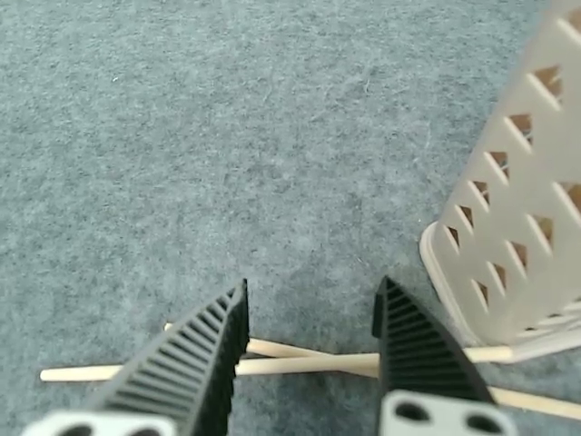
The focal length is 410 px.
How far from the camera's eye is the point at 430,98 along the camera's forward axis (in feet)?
0.761

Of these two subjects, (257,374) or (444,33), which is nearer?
(257,374)

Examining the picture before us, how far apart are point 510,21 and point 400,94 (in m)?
0.096

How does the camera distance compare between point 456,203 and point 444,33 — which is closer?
point 456,203

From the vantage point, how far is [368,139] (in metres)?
0.219

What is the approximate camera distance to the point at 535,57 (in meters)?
0.103

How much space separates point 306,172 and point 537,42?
0.397ft

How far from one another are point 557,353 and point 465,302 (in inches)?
1.66

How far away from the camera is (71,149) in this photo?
21.0 centimetres

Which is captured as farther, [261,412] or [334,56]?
[334,56]

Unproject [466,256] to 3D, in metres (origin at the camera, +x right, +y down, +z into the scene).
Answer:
(0.069, 0.016, 0.156)

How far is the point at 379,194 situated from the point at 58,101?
0.177 m

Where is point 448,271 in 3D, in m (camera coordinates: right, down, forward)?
(0.069, 0.024, 0.174)

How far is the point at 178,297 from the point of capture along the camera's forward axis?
18.1 cm

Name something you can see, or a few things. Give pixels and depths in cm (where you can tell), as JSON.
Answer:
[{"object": "crossed chopsticks", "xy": [309, 366], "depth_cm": 16.3}, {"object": "basket", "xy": [518, 226]}]

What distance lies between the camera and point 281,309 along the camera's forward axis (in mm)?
181

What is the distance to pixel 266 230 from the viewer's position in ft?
0.639

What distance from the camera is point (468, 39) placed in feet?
0.826
